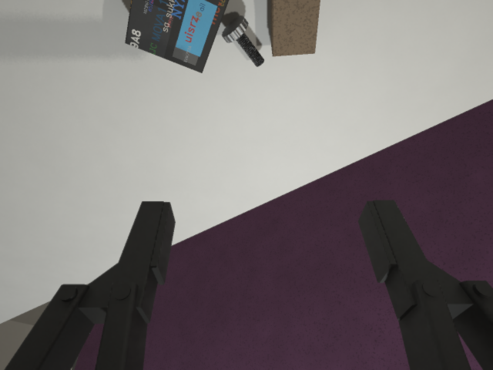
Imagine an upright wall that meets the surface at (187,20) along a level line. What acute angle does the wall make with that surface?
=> 90°
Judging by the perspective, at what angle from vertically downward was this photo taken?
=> 50°
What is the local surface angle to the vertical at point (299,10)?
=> 90°
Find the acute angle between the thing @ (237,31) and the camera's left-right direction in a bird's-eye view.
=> 53°
